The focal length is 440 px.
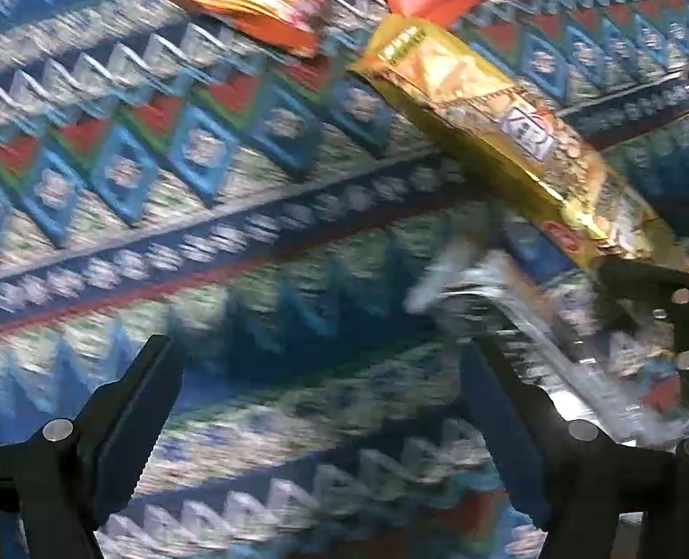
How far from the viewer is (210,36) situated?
0.176 meters

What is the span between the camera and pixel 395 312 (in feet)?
0.582

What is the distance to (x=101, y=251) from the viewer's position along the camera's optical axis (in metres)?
0.159

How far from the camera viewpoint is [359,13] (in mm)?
187

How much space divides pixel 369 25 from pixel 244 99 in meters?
0.073

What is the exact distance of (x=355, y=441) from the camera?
165 millimetres

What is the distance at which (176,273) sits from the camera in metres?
0.166

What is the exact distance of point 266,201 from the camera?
17.6 cm

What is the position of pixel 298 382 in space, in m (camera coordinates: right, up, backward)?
(-0.018, -0.041, -0.169)

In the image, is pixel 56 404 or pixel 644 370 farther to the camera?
pixel 644 370

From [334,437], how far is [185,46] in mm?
185

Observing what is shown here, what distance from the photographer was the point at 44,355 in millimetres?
147

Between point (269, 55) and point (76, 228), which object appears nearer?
point (76, 228)

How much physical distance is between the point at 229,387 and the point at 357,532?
7.8cm

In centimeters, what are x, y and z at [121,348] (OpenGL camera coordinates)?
(-8.7, -2.9, -15.6)

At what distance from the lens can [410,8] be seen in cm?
16.9

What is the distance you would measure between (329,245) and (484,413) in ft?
0.332

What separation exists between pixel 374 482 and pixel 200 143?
157 mm

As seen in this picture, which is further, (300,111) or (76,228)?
(300,111)

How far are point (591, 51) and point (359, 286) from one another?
0.193 meters

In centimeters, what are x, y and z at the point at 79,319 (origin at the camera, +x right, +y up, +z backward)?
(-10.5, -1.9, -15.3)
